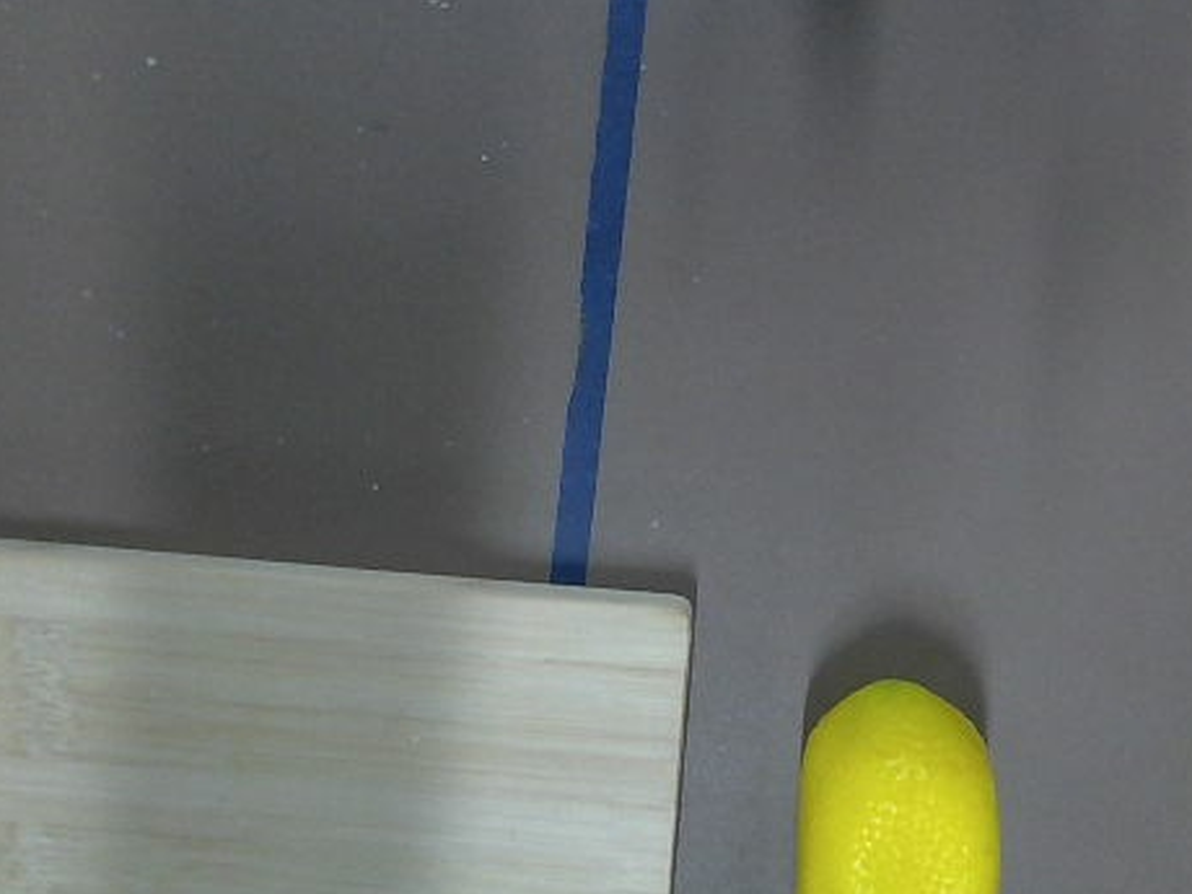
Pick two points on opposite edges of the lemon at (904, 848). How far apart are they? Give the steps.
Physical size ≈ 5.0 cm
Edges: (799, 848), (998, 848)
Size in the image = 998 − 799 = 199 px
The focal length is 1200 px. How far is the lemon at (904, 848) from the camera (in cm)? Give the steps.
Depth = focal length × physical size / size in the image = 1200 × 5.0 / 199 = 30.2 cm
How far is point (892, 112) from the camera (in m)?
0.32
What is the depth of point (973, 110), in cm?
32.4
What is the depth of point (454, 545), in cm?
33.1
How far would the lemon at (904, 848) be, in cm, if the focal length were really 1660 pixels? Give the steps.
Depth = focal length × physical size / size in the image = 1660 × 5.0 / 199 = 41.7 cm
